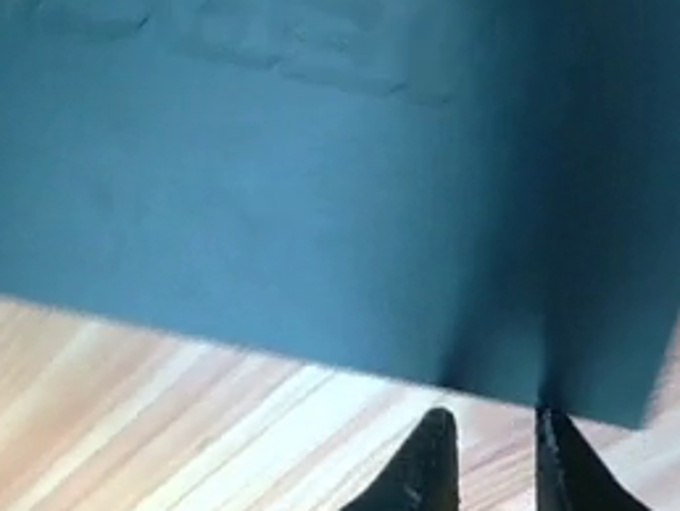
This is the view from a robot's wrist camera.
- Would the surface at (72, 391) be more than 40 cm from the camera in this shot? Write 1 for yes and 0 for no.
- 0
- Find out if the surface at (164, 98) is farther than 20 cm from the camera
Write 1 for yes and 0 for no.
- 0
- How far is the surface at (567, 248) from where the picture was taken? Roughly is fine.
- 13 cm.
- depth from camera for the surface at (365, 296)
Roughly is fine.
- 14 cm.
